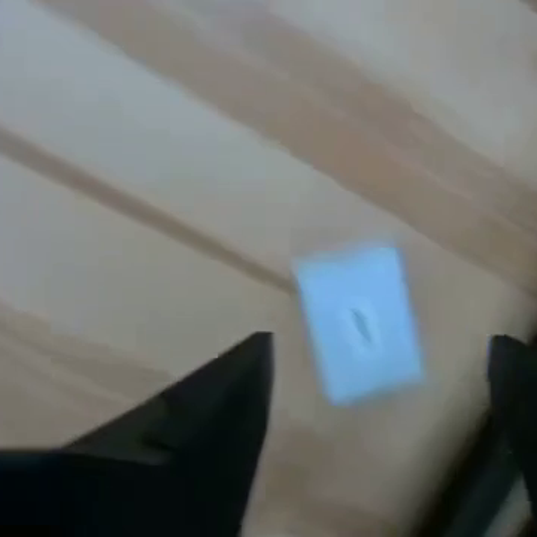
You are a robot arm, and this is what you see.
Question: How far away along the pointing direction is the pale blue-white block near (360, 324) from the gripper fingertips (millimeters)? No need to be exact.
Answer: 71 millimetres

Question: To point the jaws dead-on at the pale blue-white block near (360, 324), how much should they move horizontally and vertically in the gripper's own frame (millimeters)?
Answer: left: 3 millimetres; down: 28 millimetres

